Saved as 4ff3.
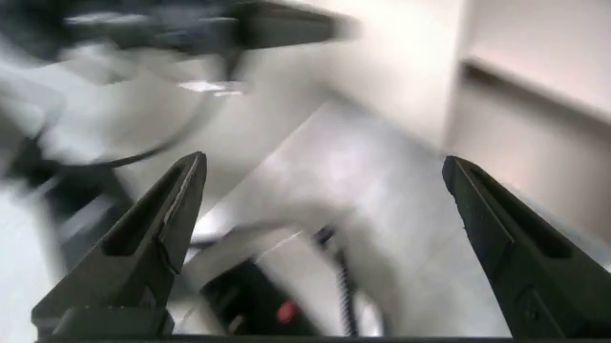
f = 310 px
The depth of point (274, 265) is 84.0 centimeters.
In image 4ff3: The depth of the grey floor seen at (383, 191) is 83.8 centimeters.
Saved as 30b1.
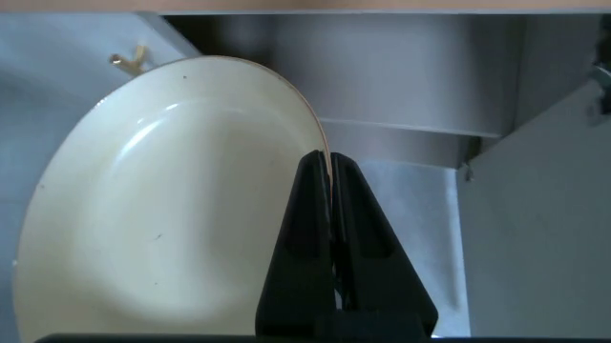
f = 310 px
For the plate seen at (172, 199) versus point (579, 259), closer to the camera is the plate seen at (172, 199).
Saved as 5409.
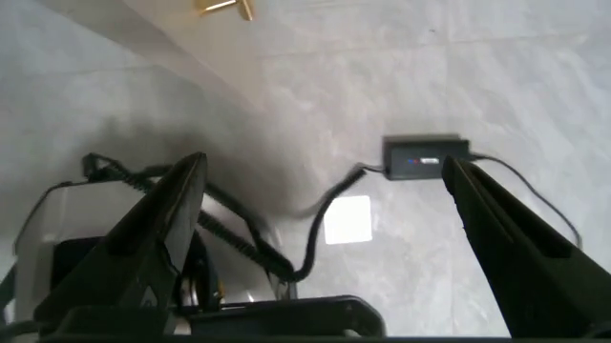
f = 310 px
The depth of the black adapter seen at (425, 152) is 77.9 centimeters.
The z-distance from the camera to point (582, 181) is 85.3 centimeters.
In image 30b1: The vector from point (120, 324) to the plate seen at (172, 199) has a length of 6.0 centimeters.
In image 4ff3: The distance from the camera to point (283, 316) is 70.7 centimeters.
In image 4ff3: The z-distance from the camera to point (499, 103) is 71.3 centimeters.
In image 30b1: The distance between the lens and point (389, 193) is 87.4 centimeters.
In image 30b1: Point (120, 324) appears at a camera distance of 13.5 centimeters.
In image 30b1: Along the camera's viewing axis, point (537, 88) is 34.9 centimeters out.
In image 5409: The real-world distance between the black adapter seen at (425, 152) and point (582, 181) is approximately 47.6 centimeters.
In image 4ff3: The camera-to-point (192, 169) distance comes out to 10.2 centimeters.
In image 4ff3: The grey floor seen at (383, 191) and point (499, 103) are 34.0 centimeters apart.
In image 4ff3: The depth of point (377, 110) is 76.3 centimeters.
